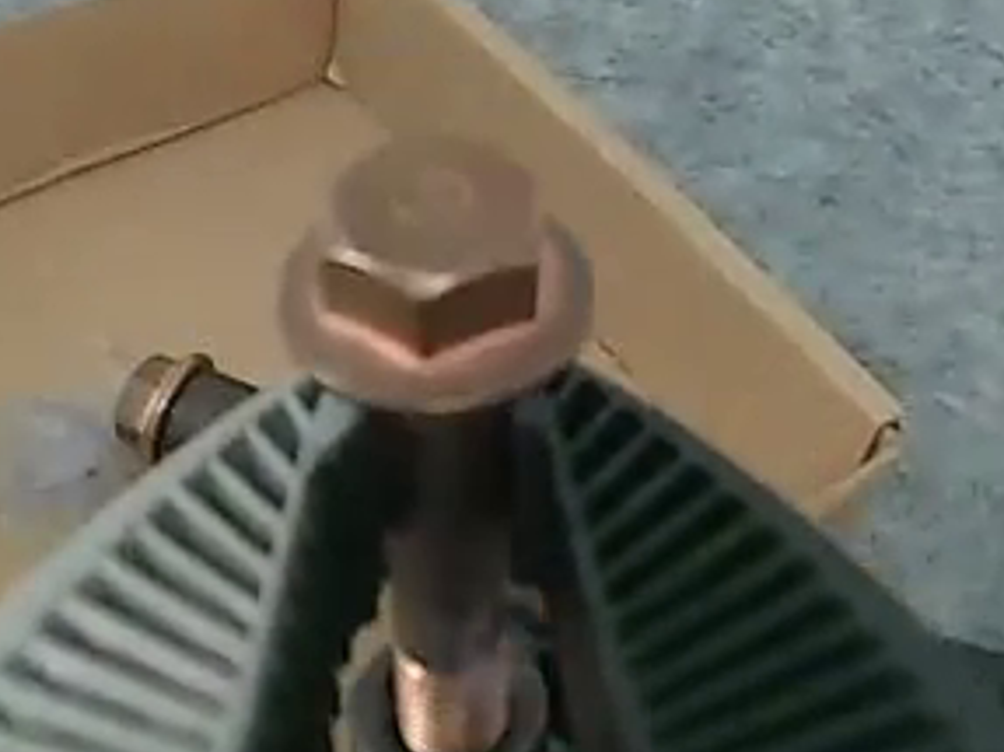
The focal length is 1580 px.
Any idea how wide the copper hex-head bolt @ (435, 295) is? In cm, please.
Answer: I'd put it at 2.0 centimetres.
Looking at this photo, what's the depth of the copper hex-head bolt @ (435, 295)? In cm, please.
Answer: 10.5 centimetres, roughly.
